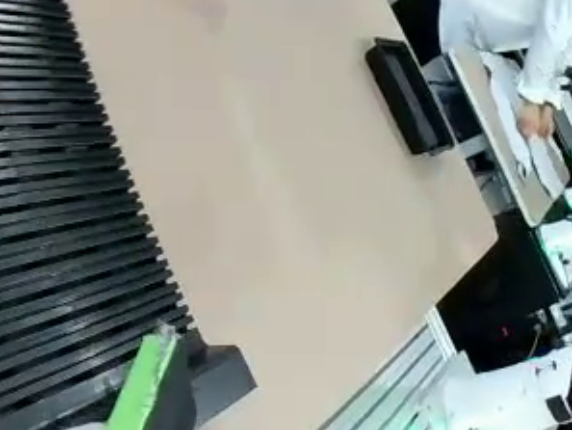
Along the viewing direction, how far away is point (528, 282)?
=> 1.914 meters
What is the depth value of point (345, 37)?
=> 0.934 meters
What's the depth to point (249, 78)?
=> 0.672 meters
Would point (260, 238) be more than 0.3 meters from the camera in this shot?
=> Yes
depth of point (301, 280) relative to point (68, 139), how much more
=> 0.204 meters
